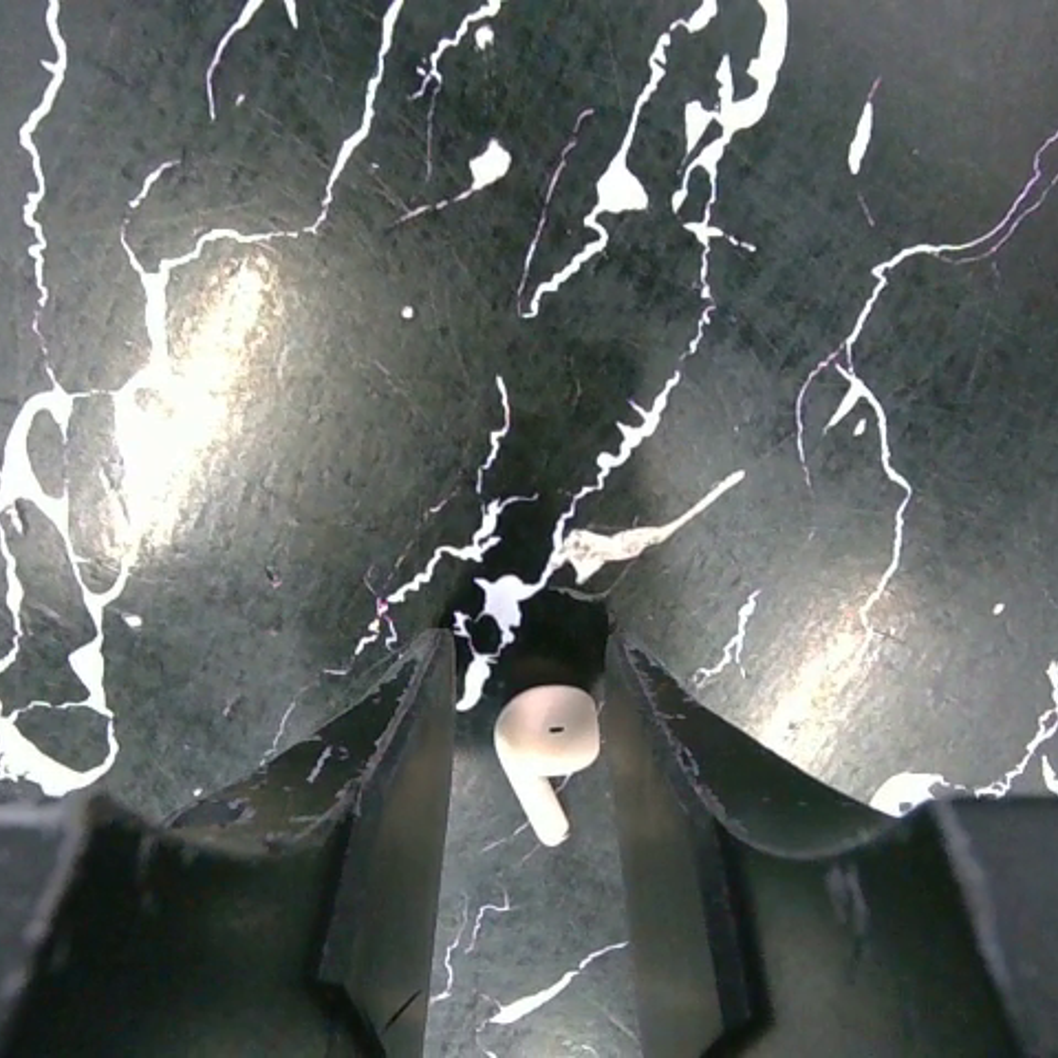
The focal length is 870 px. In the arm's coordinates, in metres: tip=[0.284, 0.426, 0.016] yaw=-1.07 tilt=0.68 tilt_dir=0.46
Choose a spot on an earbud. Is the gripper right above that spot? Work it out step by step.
Earbud: at (545, 728)
Spot straight below the gripper: (526, 643)
Offset right in the image ≈ 0.003 m
Offset up in the image ≈ -0.013 m
Image right, in the arm's axes = (cos(yaw), sin(yaw)) = (cos(-1.07), sin(-1.07)) = (0.480, -0.877)
Image up, in the arm's axes = (-sin(yaw), cos(yaw)) = (0.877, 0.480)
Move = offset right × image right + offset up × image up = 0.003 × (0.480, -0.877) + (-0.013) × (0.877, 0.480) = (-0.010, -0.009) m
Goal = tip + move = (0.284, 0.426) + (-0.010, -0.009) = (0.274, 0.417) m
Length of the move = √((-0.010)² + (-0.009)²) = 0.013 m
Lined up (within 0.02 m)? 0.013 < 0.02, so yes
